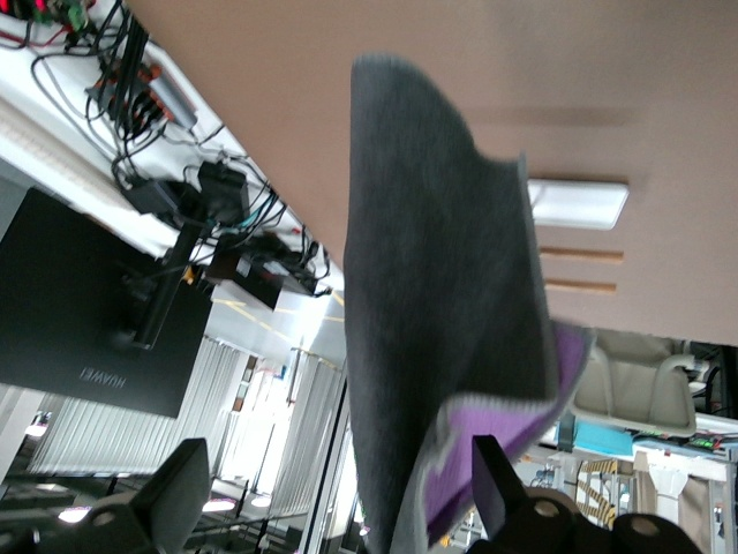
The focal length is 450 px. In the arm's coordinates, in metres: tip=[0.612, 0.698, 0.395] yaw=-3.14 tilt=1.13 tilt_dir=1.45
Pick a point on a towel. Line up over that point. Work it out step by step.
Towel: pixel (438, 290)
Spot straight below the gripper: (378, 305)
Gap right in the picture: about 0.023 m
Gap up in the picture: about -0.003 m
Picture right, in the arm's axes = (cos(yaw), sin(yaw)) = (cos(-3.14), sin(-3.14)) = (-1.000, -0.002)
Picture up, in the arm's axes = (-sin(yaw), cos(yaw)) = (0.002, -1.000)
Move = gap right * picture right + gap up * picture up = 0.023 * (-1.000, -0.002) + (-0.003) * (0.002, -1.000) = (-0.023, 0.003) m
Goal = tip + move = (0.612, 0.698) + (-0.023, 0.003) = (0.589, 0.701) m
Distance to move = sqrt((-0.023)^2 + 0.003^2) = 0.023 m
Lined up to begin with (within 0.02 m)? 0.023 >= 0.02, so no
